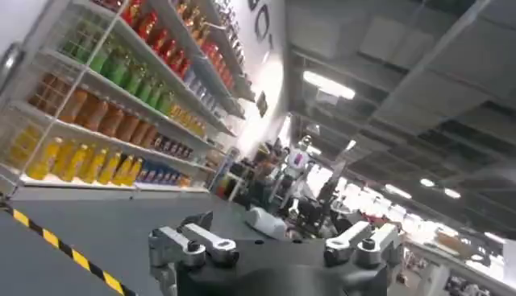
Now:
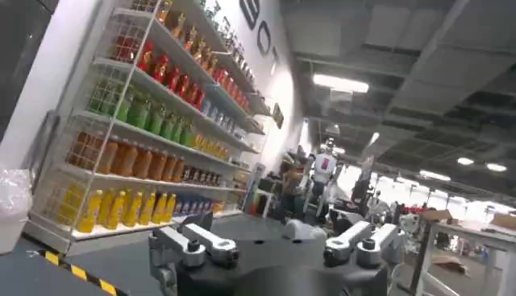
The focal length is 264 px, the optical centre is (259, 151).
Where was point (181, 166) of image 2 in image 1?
[153, 133]
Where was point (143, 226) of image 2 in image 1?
[101, 185]
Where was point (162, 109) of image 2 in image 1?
[142, 69]
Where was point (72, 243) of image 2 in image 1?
[19, 187]
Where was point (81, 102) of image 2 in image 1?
[53, 41]
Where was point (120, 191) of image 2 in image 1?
[82, 144]
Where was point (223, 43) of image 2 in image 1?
[219, 17]
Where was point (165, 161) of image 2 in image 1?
[137, 123]
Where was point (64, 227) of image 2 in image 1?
[13, 169]
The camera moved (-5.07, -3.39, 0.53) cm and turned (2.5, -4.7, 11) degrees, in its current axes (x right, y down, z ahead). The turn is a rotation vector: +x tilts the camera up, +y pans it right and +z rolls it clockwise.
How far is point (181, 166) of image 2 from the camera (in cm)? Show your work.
In image 1: (153, 133)
Lens distortion: small
Without the rotation = (153, 133) rotated by (-2.5, 4.7, -11) degrees = (177, 163)
Disparity in x = 177 - 181 = -4 px, too small to triangulate
Estimated depth ~ 255.1 cm
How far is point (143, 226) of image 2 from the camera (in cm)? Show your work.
In image 1: (101, 185)
Lens distortion: small
Without the rotation = (101, 185) rotated by (-2.5, 4.7, -11) degrees = (138, 222)
Disparity in x = 138 - 143 = -5 px, too small to triangulate
Estimated depth ~ 215.5 cm
